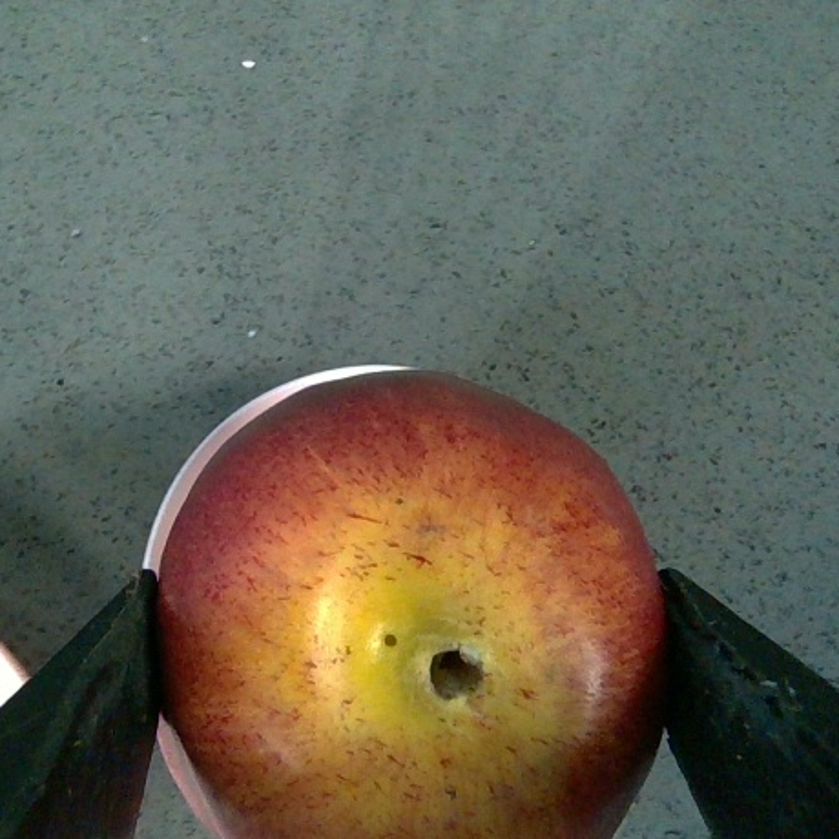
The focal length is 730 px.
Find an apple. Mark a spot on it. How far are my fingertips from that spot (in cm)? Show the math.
Where the fingertips would meet: at (396, 599), depth ≈ 10.2 cm
Apple: at (413, 619), depth ≈ 8.1 cm
Ahead = object depth - fingertip depth = 8.1 - 10.2 = -2.1 cm
Right of the fingertips ≈ 0.0 cm
Down from the fingertips ≈ -0.2 cm
Total distance = sqrt(ahead^2 + right^2 + down^2) = sqrt((-2.1)^2 + 0.0^2 + (-0.2)^2) = 2.1 cm
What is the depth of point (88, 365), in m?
0.235
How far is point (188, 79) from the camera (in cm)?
29.3
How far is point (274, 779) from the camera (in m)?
0.080
